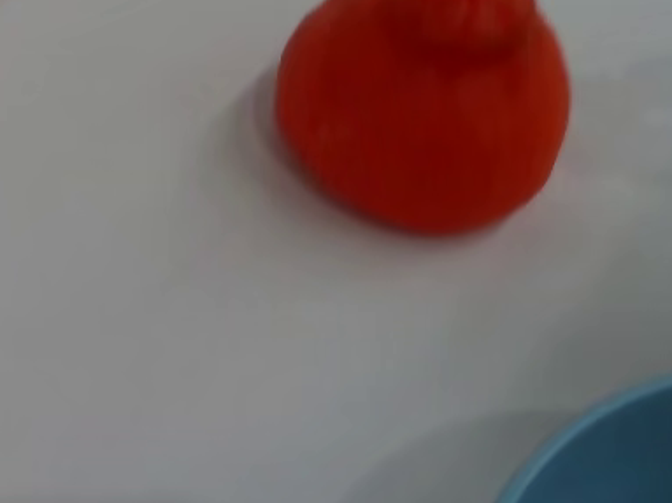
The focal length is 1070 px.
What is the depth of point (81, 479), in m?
0.266
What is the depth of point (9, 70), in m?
0.354
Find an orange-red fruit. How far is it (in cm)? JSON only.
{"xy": [421, 88], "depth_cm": 28.6}
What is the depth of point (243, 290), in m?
0.302
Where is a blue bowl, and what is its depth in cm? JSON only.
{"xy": [636, 496], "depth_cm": 23.6}
